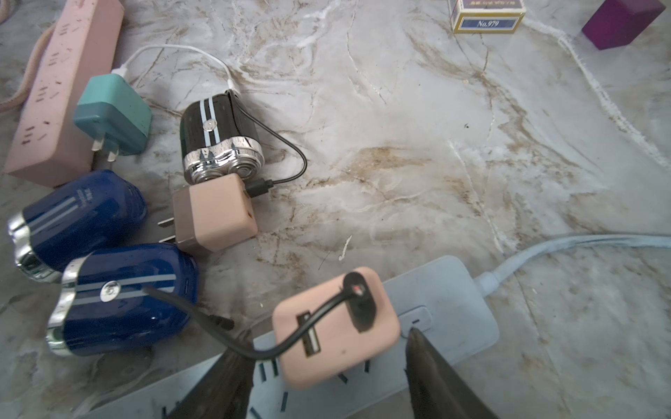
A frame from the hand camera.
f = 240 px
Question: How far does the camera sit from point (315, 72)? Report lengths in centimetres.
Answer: About 22.8 cm.

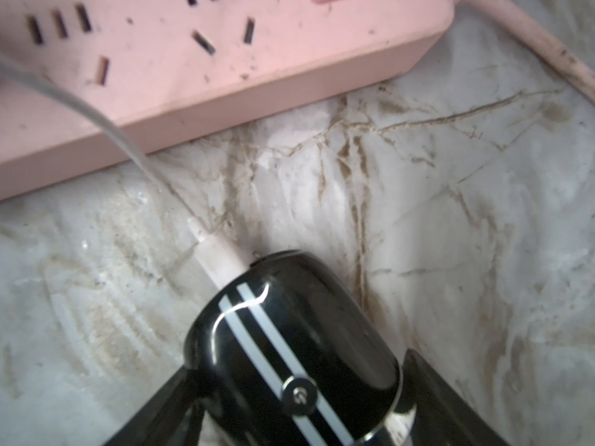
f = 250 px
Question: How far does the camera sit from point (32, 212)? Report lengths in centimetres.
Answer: About 9.5 cm.

